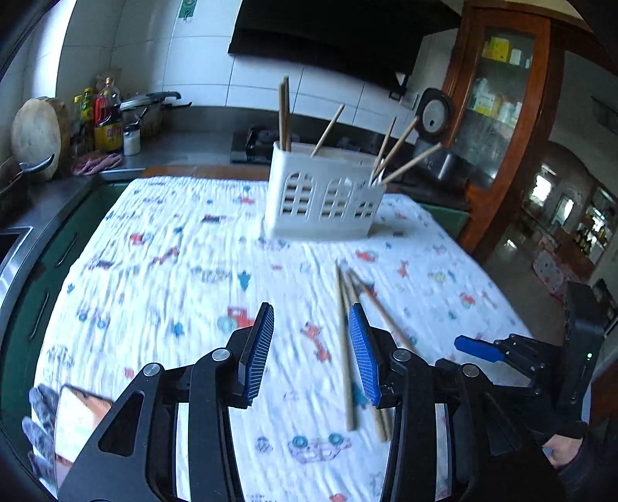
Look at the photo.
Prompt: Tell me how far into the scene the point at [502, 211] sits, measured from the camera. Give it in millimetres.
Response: 913

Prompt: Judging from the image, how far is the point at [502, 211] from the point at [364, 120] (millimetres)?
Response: 883

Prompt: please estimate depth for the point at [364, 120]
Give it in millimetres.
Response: 1145

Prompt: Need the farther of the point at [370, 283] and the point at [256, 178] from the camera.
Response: point at [256, 178]

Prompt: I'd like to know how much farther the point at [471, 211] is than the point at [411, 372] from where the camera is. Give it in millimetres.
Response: 970

